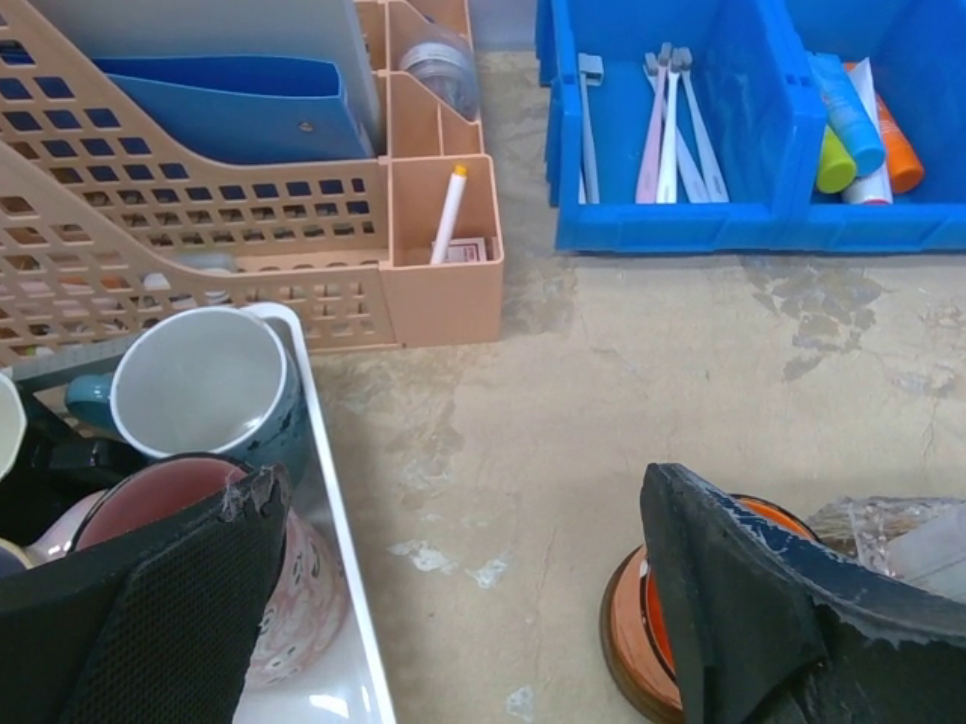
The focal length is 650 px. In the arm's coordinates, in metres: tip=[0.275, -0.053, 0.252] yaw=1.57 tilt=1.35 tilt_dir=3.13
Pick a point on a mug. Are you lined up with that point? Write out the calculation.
Mug: pixel (203, 391)
Where the gripper would land if it went straight down: (481, 631)
Offset right in the image: about -0.147 m
Offset up in the image: about 0.107 m
Image right, in the arm's axes = (cos(yaw), sin(yaw)) = (cos(1.57), sin(1.57)) = (0.001, 1.000)
Image up, in the arm's axes = (-sin(yaw), cos(yaw)) = (-1.000, 0.001)
Move = offset right * image right + offset up * image up = -0.147 * (0.001, 1.000) + 0.107 * (-1.000, 0.001) = (-0.107, -0.147) m
Goal = tip + move = (0.275, -0.053) + (-0.107, -0.147) = (0.168, -0.200) m
Distance to move = sqrt((-0.107)^2 + (-0.147)^2) = 0.182 m
Lined up (within 0.02 m)? 0.182 >= 0.02, so no
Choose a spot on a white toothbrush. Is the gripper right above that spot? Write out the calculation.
White toothbrush: pixel (713, 180)
Where the gripper would land if it went straight down: (481, 631)
Offset right in the image: about 0.172 m
Offset up in the image: about 0.322 m
Image right, in the arm's axes = (cos(yaw), sin(yaw)) = (cos(1.57), sin(1.57)) = (0.001, 1.000)
Image up, in the arm's axes = (-sin(yaw), cos(yaw)) = (-1.000, 0.001)
Move = offset right * image right + offset up * image up = 0.172 * (0.001, 1.000) + 0.322 * (-1.000, 0.001) = (-0.322, 0.172) m
Goal = tip + move = (0.275, -0.053) + (-0.322, 0.172) = (-0.047, 0.119) m
Distance to move = sqrt((-0.322)^2 + 0.172^2) = 0.365 m
Lined up (within 0.02 m)? 0.365 >= 0.02, so no
